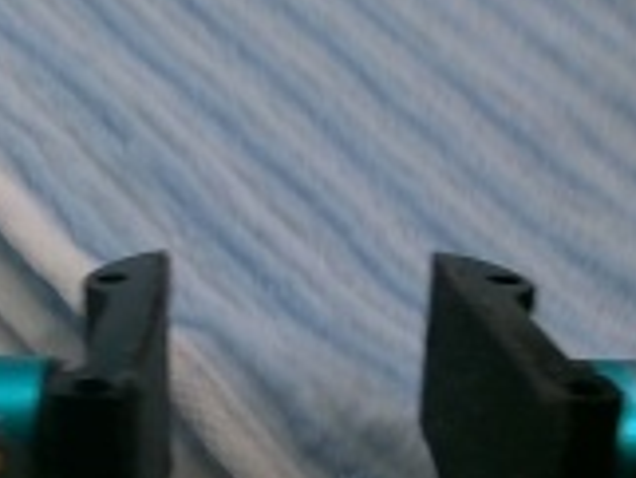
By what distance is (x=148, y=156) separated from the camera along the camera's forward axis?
14.9 centimetres

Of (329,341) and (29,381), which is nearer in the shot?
(29,381)

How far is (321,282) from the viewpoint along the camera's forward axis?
14.4 cm

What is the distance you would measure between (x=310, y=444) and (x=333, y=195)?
60 mm

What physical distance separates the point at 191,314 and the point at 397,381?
3.2 cm

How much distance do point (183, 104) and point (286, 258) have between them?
0.122 ft

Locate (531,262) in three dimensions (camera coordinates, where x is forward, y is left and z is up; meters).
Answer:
(0.170, -0.040, -0.005)

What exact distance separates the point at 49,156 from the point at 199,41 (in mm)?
45

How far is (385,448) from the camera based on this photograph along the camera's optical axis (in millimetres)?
113

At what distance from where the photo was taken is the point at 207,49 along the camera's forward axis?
0.562 feet

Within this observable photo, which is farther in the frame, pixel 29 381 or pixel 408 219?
pixel 408 219

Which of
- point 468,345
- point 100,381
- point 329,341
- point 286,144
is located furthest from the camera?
point 286,144

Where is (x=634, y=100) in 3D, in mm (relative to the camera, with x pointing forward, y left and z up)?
(221, -76, 33)

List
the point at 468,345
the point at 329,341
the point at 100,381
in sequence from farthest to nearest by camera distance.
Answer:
1. the point at 329,341
2. the point at 468,345
3. the point at 100,381

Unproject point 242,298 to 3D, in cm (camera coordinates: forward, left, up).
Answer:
(13.7, 1.2, -1.0)

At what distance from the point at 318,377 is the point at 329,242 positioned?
1.32 inches

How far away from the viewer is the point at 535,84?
0.208 meters

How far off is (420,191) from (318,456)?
74 mm

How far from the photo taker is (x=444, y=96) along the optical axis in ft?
0.630

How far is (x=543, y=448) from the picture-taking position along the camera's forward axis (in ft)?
0.244

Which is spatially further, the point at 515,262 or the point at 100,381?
the point at 515,262

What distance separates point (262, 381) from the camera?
0.114 meters

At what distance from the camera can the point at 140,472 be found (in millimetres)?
71
